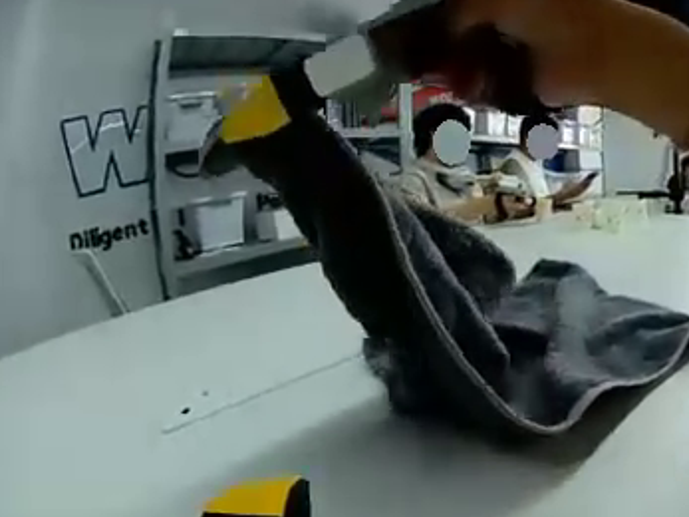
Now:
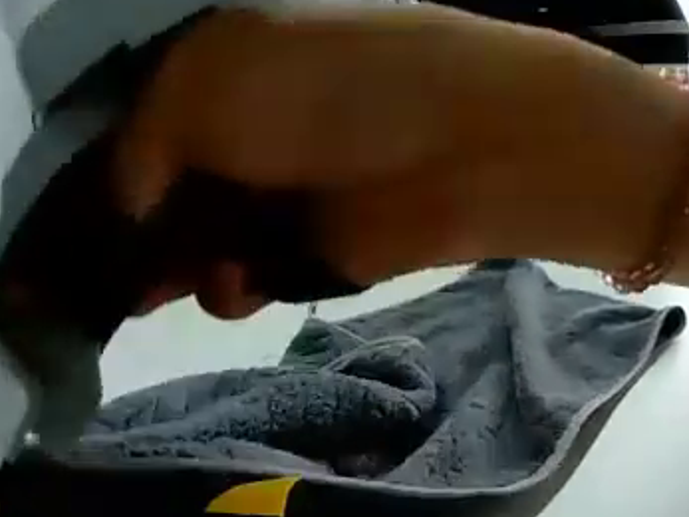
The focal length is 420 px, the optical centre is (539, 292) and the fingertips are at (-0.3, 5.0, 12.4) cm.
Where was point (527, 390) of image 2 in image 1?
[554, 372]
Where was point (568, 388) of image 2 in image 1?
[593, 374]
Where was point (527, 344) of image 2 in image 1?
[566, 340]
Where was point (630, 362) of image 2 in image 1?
[660, 364]
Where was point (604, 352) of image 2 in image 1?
[638, 356]
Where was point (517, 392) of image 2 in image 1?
[545, 374]
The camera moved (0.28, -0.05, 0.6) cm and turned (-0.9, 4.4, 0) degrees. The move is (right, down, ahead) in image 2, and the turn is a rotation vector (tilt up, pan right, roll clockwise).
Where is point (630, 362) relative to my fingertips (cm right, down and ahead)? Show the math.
In image 1: (660, 364)
Lens distortion: small
With the camera's turn undone = (660, 364) rotated by (0.9, -4.4, 0) degrees = (626, 356)
Parallax in y = 356 − 362 = -6 px, too small to triangulate
Estimated depth ≈ 35.5 cm
Right of the camera ≈ 7.9 cm
Down from the camera ≈ 6.1 cm
From the fingertips = (right, down, depth) − fingertips = (7.9, 6.1, 35.5) − (-0.3, 5.0, 12.4) = (8.2, 1.1, 23.1) cm
Between the fingers? no
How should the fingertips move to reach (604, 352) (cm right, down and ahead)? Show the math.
In image 1: (638, 356)
Lens distortion: small
With the camera's turn undone = (638, 356) rotated by (0.9, -4.4, 0) degrees = (604, 348)
Parallax in y = 348 − 352 = -4 px, too small to triangulate
Estimated depth ≈ 37.4 cm
Right of the camera ≈ 5.9 cm
Down from the camera ≈ 5.5 cm
From the fingertips = (right, down, depth) − fingertips = (5.9, 5.5, 37.4) − (-0.3, 5.0, 12.4) = (6.2, 0.5, 25.0) cm
Between the fingers? no
